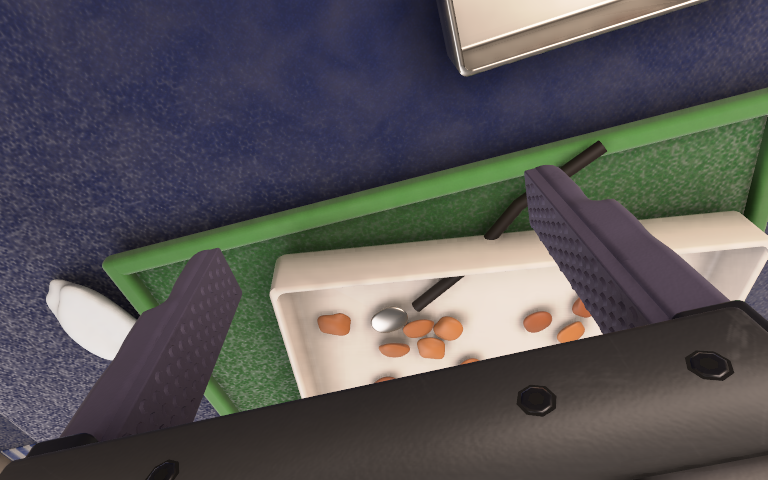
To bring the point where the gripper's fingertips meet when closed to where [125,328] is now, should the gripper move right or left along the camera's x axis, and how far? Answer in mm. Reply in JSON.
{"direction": "left", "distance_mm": 270}

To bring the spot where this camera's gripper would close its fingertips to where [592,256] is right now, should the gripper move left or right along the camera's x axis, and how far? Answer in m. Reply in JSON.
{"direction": "right", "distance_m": 0.049}

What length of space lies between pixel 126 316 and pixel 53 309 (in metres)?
0.077

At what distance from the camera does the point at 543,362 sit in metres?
0.062

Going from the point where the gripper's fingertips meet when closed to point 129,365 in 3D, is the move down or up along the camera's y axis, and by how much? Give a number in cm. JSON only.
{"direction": "down", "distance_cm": 3.1}

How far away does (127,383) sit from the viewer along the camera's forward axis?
101mm

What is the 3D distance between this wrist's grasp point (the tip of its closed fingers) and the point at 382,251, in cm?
26.6

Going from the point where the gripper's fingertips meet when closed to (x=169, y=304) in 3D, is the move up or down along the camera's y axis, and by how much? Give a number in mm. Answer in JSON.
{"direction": "down", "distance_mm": 19}

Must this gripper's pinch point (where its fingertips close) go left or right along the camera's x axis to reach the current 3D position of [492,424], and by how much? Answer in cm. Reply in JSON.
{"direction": "right", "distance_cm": 1.6}

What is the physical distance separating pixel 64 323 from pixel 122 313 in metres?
0.063

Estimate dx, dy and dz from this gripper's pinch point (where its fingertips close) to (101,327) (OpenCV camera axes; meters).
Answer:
(-0.294, 0.094, 0.330)

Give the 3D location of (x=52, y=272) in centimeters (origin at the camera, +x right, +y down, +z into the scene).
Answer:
(-33.4, 3.3, 46.2)

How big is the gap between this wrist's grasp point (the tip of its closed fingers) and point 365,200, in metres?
0.255

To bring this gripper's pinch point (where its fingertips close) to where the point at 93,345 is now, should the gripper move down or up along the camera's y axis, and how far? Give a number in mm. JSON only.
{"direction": "down", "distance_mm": 116}

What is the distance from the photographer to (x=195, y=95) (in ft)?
1.215

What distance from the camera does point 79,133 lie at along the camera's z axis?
0.382 metres

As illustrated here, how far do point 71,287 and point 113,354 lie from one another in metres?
0.106

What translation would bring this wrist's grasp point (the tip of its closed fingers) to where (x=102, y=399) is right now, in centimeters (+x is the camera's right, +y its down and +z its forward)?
(-5.7, 3.6, -5.4)

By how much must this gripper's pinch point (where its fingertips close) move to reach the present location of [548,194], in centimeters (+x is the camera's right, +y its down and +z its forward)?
(4.8, -1.1, -2.7)

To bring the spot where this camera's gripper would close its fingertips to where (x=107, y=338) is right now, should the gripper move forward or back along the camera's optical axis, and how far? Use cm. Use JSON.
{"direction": "forward", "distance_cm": 34.2}
